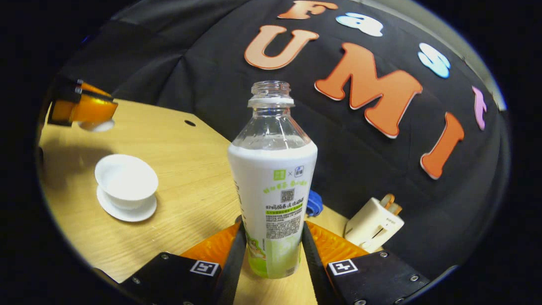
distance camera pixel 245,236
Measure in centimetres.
11.9 centimetres, roughly.
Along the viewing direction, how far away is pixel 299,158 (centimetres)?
Estimated at 7.9 centimetres.
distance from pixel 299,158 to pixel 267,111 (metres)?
About 0.036 metres apart.
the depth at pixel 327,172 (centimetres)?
I'd say 46.9 centimetres.
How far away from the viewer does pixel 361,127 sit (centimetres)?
41.4 centimetres.
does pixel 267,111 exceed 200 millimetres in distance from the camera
no
